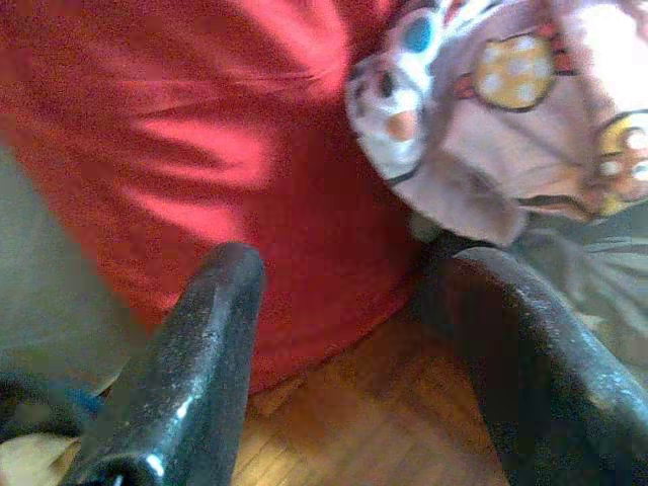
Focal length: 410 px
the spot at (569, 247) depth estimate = 373 mm
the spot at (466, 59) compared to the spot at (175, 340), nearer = the spot at (175, 340)
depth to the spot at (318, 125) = 329 mm
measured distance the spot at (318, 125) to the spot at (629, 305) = 321 mm
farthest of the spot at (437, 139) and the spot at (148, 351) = the spot at (437, 139)
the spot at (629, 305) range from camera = 362 mm
